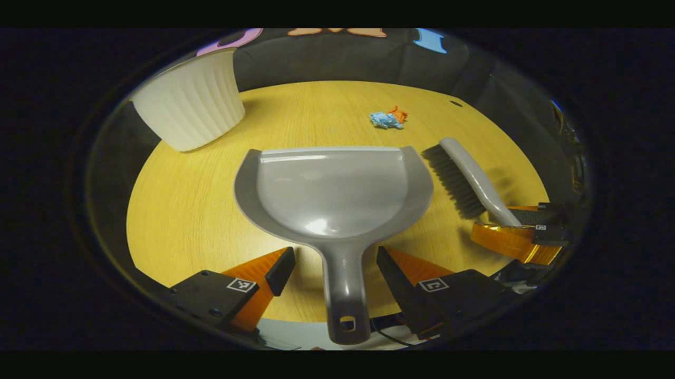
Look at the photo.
Tell me how far into the scene the grey dustpan at pixel (331, 195) sits, measured from the camera. I need it in metres. 0.184
Camera distance of pixel (210, 181)? I need it in metres. 0.191
Need depth of pixel (336, 196) from the camera. I need it in metres. 0.184
Between pixel (276, 139) and pixel (301, 189), which is nearer the lens? pixel (301, 189)
Checking: how far is pixel (338, 171) from my camera right now? I need it in metres. 0.200
The grey dustpan at pixel (331, 195) to pixel (210, 181), how far? I need it in metres. 0.177
how far is it pixel (256, 171) to pixel (468, 245)
I need it in metres. 0.286
Pixel (468, 245) — depth? I need it in metres. 0.156
